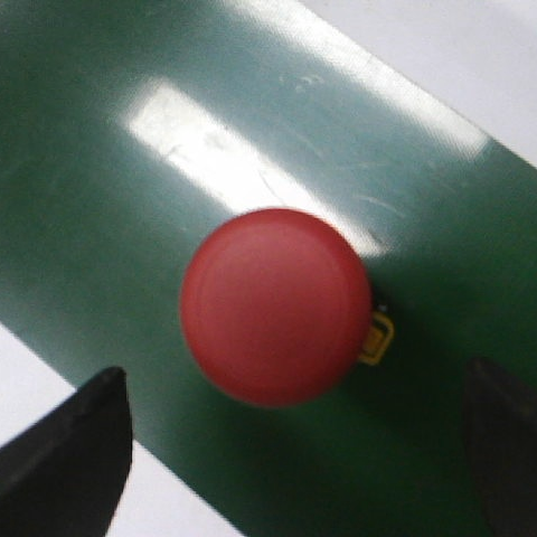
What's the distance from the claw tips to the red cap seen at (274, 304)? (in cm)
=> 2.3 cm
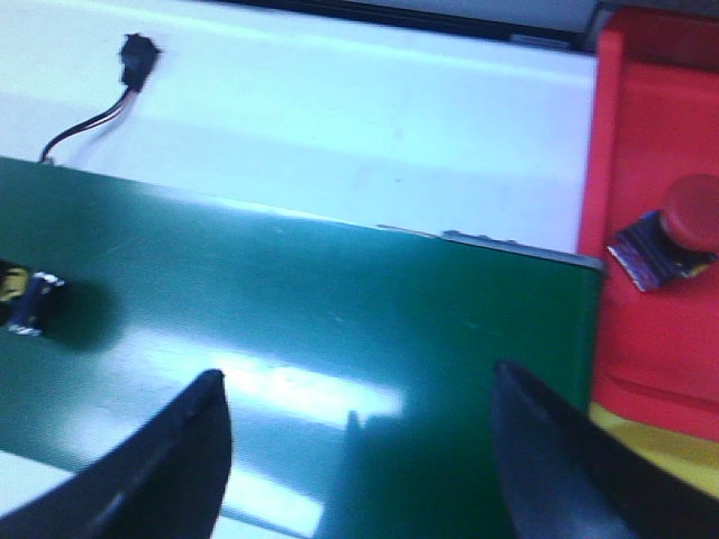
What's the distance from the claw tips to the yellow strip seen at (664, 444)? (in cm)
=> 24.4 cm
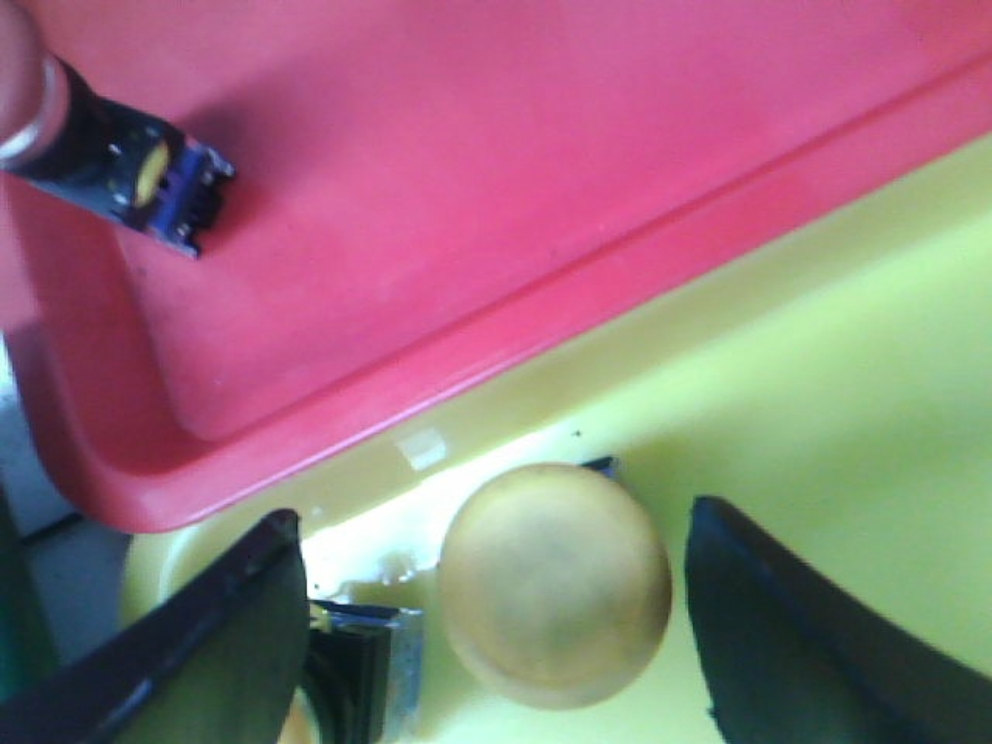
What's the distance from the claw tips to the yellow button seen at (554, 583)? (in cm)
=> 0.9 cm
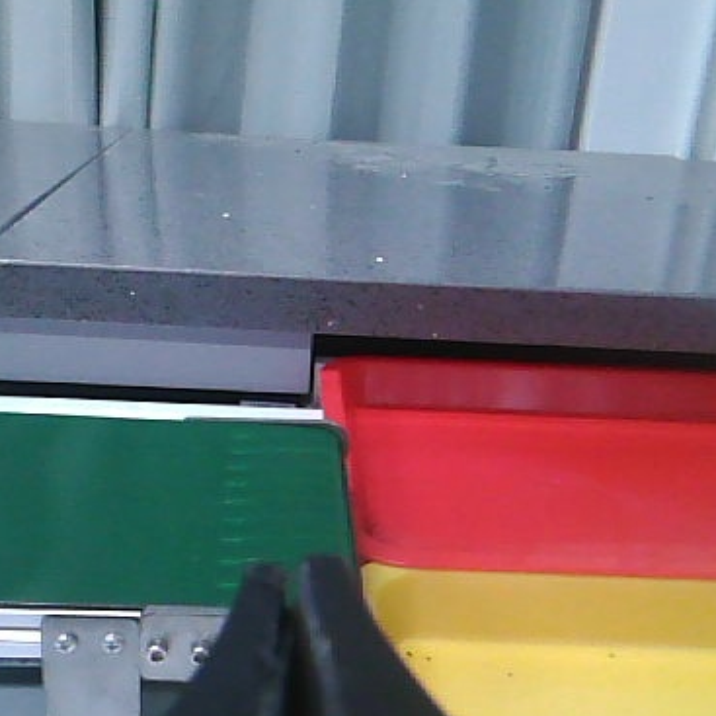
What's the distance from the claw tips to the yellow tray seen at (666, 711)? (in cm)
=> 32.6 cm
